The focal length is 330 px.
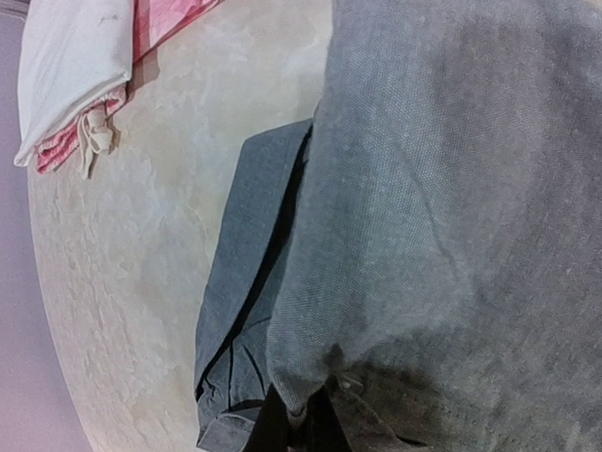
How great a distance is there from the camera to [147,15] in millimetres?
210

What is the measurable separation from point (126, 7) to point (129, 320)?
0.26 metres

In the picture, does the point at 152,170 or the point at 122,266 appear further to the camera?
the point at 122,266

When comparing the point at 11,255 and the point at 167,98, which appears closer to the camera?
the point at 167,98

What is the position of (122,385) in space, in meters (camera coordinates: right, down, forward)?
(-0.185, 0.167, 0.284)

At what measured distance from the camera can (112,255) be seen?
0.26 m

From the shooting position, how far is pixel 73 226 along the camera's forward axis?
0.966 feet

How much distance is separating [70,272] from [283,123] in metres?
0.30

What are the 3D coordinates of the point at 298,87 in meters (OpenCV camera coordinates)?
(-0.001, -0.075, 0.168)

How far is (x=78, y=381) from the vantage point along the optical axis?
345 millimetres

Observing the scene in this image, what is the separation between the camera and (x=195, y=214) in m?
0.21

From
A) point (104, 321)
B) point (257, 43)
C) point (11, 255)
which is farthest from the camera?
point (11, 255)

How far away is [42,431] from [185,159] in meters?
0.49

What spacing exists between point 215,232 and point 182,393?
0.14 metres

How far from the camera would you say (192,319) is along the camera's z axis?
0.720ft

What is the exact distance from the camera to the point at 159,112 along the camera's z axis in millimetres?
218

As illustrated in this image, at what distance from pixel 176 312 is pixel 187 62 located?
0.18 meters

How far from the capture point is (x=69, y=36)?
205mm

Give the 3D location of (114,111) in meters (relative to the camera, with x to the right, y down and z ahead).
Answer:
(-0.160, -0.098, 0.242)

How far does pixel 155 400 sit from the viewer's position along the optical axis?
258mm

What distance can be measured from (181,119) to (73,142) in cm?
16.4

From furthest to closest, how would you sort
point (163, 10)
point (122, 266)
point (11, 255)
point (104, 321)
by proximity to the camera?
point (11, 255) → point (104, 321) → point (122, 266) → point (163, 10)

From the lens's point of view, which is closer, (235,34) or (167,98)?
(235,34)
